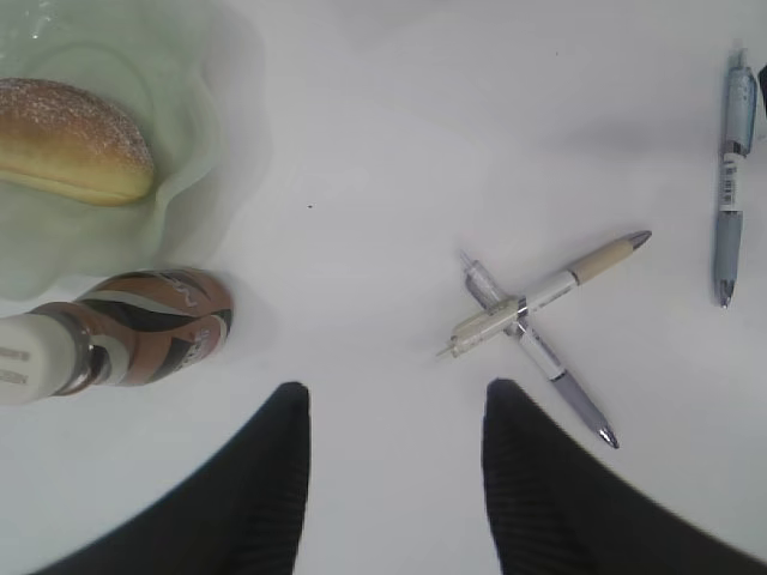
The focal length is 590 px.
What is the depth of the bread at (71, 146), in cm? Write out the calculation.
Physical size ≈ 5.8 cm
Edge pixels: (59, 193), (87, 92)
Size in the image = sqrt((87 - 59)^2 + (193 - 92)^2) = 105 px
Depth = focal length * physical size / size in the image = 590 * 5.8 / 105 = 32.6 cm
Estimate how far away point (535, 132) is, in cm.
35.6
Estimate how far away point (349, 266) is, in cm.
36.5
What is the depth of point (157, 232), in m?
0.316
